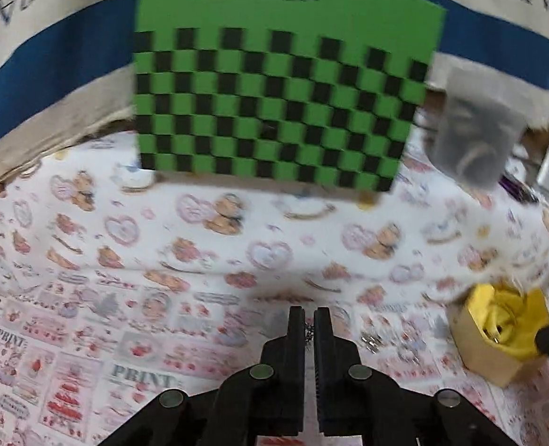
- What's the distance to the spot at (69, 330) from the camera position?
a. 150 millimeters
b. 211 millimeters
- b
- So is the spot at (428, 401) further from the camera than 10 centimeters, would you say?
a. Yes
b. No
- b
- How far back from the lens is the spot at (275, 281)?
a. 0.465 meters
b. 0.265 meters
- b
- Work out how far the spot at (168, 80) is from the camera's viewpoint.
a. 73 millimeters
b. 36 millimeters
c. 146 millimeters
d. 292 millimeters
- c
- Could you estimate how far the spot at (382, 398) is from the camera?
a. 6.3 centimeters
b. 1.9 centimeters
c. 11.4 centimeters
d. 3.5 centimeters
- a
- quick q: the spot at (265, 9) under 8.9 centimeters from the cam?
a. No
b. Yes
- a
